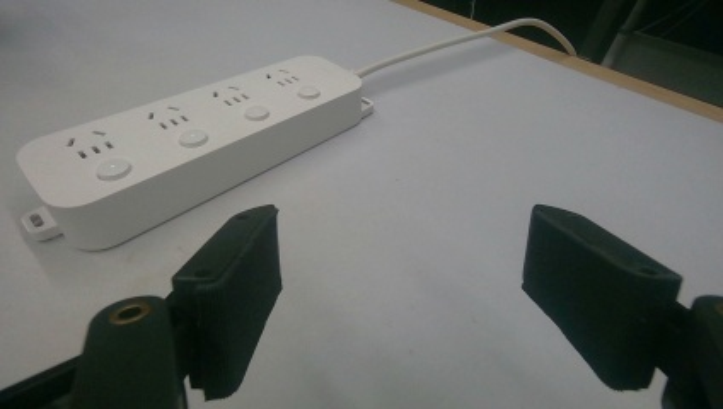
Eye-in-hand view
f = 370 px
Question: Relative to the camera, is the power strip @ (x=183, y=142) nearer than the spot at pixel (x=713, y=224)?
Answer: Yes

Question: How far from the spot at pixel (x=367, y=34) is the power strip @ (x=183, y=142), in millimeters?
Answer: 289 mm

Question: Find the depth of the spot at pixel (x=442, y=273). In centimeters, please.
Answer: 19.5 cm

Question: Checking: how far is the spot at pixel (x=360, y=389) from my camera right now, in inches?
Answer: 5.9 in

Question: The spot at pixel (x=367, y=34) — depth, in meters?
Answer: 0.419 m

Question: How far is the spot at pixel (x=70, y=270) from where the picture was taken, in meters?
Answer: 0.176 m

